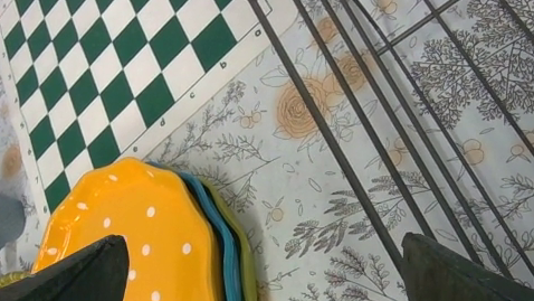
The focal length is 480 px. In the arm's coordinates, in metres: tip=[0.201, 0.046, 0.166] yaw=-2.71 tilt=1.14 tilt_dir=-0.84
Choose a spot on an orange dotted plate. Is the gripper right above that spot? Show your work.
Orange dotted plate: pixel (127, 200)
Where the gripper would land: (417, 257)
Error right in the image ≈ -0.201 m
Error up in the image ≈ 0.044 m
Image right, in the arm's axes = (cos(yaw), sin(yaw)) = (cos(-2.71), sin(-2.71)) = (-0.908, -0.418)
Image up, in the arm's axes = (-sin(yaw), cos(yaw)) = (0.418, -0.908)
Move = error right × image right + error up × image up = -0.201 × (-0.908, -0.418) + 0.044 × (0.418, -0.908) = (0.201, 0.044) m
New position = tip + move = (0.201, 0.046) + (0.201, 0.044) = (0.402, 0.090) m
Length of the move = √(0.201² + 0.044²) = 0.206 m
Lined up (within 0.02 m)? 0.206 ≥ 0.02, so no
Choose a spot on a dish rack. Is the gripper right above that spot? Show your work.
Dish rack: pixel (394, 85)
Where the gripper would land: (417, 257)
Error right in the image ≈ -0.007 m
Error up in the image ≈ 0.107 m
Image right, in the arm's axes = (cos(yaw), sin(yaw)) = (cos(-2.71), sin(-2.71)) = (-0.908, -0.418)
Image up, in the arm's axes = (-sin(yaw), cos(yaw)) = (0.418, -0.908)
Move = error right × image right + error up × image up = -0.007 × (-0.908, -0.418) + 0.107 × (0.418, -0.908) = (0.051, -0.094) m
New position = tip + move = (0.201, 0.046) + (0.051, -0.094) = (0.252, -0.048) m
Length of the move = √(0.051² + (-0.094)²) = 0.107 m
Lined up (within 0.02 m)? 0.107 ≥ 0.02, so no
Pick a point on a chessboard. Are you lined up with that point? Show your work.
Chessboard: pixel (127, 33)
Where the gripper would land: (417, 257)
Error right in the image ≈ -0.258 m
Error up in the image ≈ 0.214 m
Image right, in the arm's axes = (cos(yaw), sin(yaw)) = (cos(-2.71), sin(-2.71)) = (-0.908, -0.418)
Image up, in the arm's axes = (-sin(yaw), cos(yaw)) = (0.418, -0.908)
Move = error right × image right + error up × image up = -0.258 × (-0.908, -0.418) + 0.214 × (0.418, -0.908) = (0.324, -0.086) m
New position = tip + move = (0.201, 0.046) + (0.324, -0.086) = (0.525, -0.040) m
Length of the move = √(0.324² + (-0.086)²) = 0.335 m
Lined up (within 0.02 m)? 0.335 ≥ 0.02, so no
